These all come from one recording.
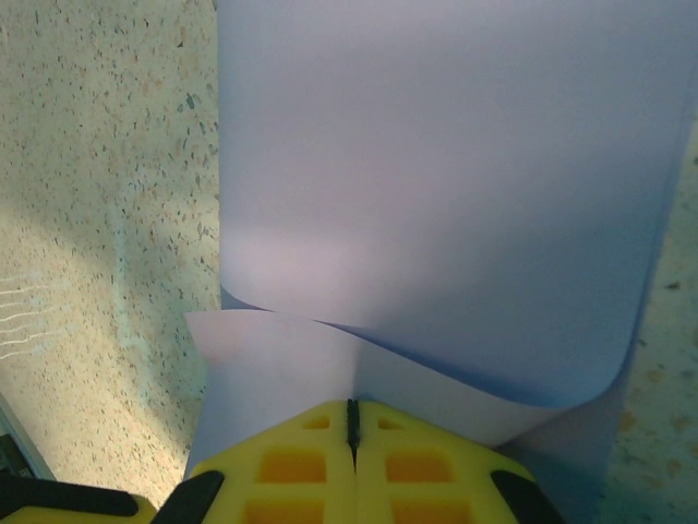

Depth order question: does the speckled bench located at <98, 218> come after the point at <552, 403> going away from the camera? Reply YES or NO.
YES
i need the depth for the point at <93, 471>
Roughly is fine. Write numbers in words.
twenty-five centimetres
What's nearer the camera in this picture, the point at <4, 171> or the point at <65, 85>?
the point at <65, 85>
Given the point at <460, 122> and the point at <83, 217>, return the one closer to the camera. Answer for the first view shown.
the point at <460, 122>
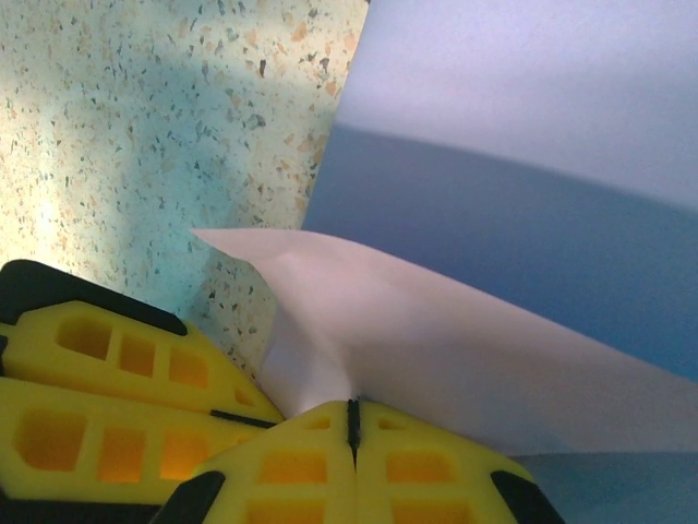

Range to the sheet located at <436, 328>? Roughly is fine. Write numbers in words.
eight centimetres
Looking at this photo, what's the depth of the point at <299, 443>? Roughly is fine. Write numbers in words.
seven centimetres
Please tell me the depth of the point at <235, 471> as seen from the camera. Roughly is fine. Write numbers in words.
six centimetres
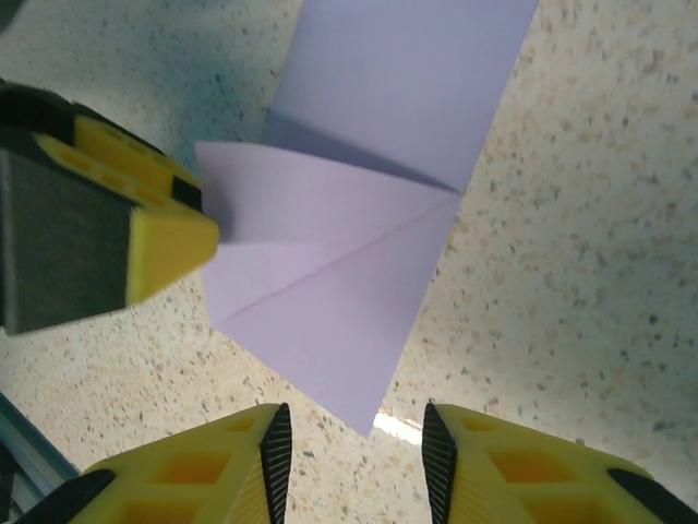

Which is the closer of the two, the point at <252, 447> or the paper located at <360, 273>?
the point at <252, 447>
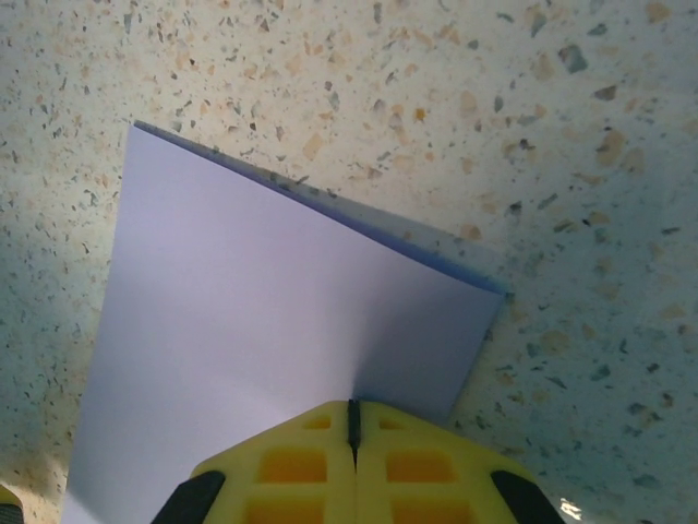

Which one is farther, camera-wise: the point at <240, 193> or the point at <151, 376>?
the point at <151, 376>
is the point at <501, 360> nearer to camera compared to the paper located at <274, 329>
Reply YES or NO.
YES
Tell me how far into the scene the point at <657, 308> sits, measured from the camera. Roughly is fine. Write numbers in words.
seven centimetres
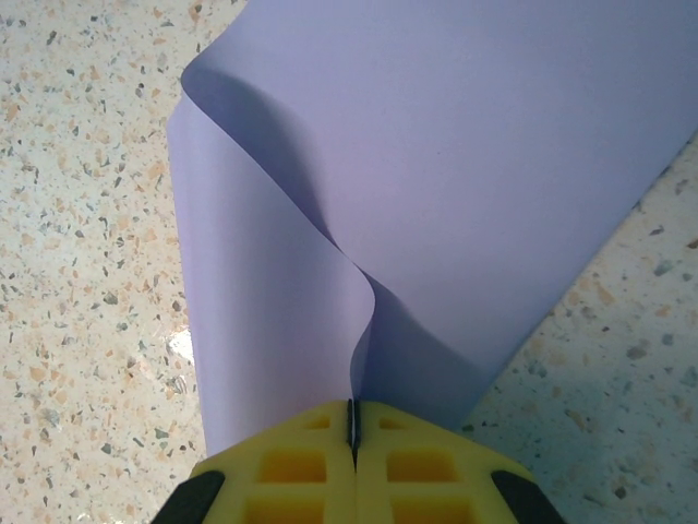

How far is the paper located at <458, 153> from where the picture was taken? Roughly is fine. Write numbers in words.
nine centimetres
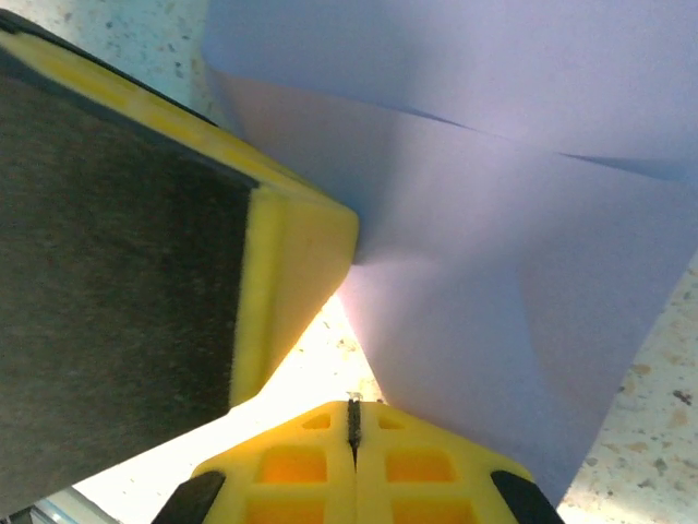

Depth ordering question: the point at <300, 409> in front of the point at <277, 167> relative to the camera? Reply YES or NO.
NO
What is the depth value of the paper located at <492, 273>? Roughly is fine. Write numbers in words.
eight centimetres
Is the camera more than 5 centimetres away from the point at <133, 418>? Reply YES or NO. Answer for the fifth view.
YES
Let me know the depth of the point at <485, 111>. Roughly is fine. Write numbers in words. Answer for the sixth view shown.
seven centimetres
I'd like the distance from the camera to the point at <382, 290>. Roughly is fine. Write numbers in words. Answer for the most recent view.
nine centimetres
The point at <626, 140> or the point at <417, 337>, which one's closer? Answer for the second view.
the point at <626, 140>
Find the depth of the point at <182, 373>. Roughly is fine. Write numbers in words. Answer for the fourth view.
twelve centimetres
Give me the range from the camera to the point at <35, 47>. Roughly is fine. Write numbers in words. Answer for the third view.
thirty-five centimetres
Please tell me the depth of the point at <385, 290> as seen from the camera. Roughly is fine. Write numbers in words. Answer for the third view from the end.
nine centimetres
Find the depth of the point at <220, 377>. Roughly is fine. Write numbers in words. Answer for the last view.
six centimetres
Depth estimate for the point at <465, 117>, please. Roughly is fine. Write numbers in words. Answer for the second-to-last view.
nine centimetres
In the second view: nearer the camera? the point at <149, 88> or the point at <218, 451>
the point at <218, 451>
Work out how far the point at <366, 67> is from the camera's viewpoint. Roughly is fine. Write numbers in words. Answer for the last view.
eight centimetres
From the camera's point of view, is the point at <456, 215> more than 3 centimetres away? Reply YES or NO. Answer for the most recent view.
YES
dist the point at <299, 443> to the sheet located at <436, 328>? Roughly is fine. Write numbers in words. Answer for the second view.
three centimetres
